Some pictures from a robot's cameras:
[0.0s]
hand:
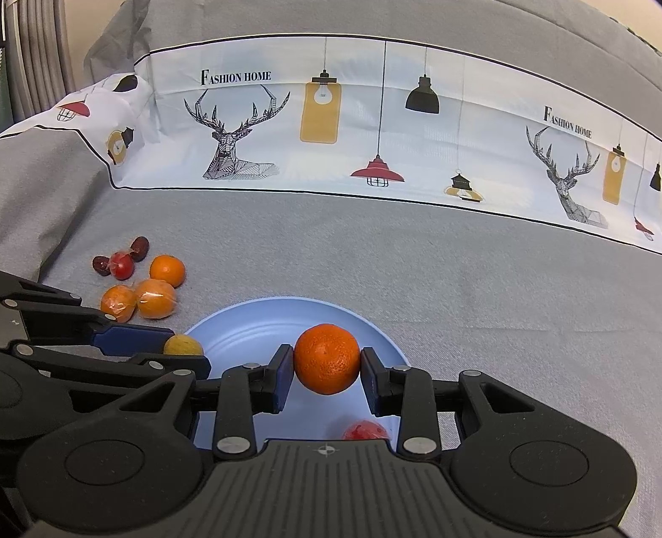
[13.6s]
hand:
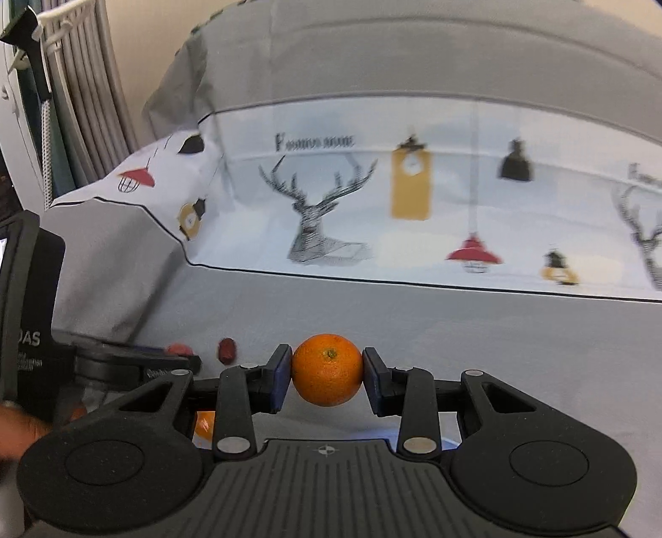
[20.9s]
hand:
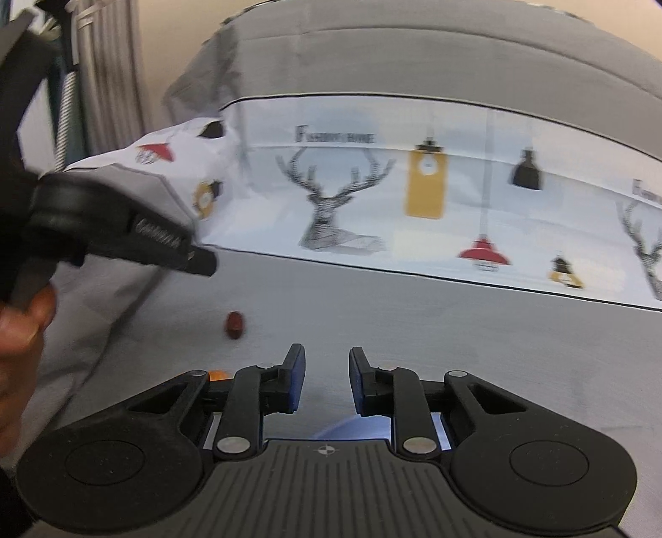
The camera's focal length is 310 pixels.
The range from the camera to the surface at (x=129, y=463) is 43 mm.
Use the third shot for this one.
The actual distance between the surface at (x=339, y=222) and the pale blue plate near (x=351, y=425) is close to 351 mm.
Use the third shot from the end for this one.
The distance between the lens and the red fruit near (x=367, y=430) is 188 mm.
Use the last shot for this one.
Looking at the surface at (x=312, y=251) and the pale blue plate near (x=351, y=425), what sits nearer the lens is the pale blue plate near (x=351, y=425).
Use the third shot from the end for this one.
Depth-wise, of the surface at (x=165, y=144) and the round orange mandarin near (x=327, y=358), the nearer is the round orange mandarin near (x=327, y=358).
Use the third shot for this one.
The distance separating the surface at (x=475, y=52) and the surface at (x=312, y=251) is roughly 423 mm.
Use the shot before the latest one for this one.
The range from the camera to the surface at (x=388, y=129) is 455 mm.
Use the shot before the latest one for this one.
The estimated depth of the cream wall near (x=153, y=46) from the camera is 623 mm.
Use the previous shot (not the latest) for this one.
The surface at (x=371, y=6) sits 365 mm from the camera.
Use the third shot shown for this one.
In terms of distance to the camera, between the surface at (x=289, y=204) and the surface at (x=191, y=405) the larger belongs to the surface at (x=289, y=204).
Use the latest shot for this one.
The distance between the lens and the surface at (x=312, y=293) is 389 mm.
